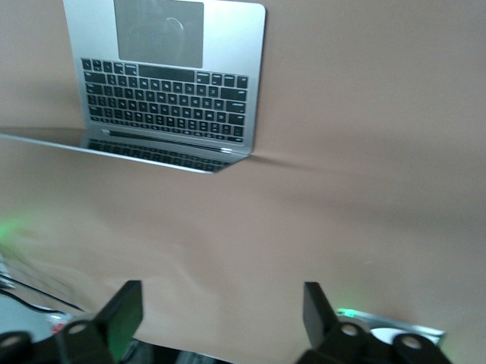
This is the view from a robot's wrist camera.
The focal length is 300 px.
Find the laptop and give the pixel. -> (x=166, y=83)
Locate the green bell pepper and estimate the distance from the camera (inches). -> no green bell pepper visible
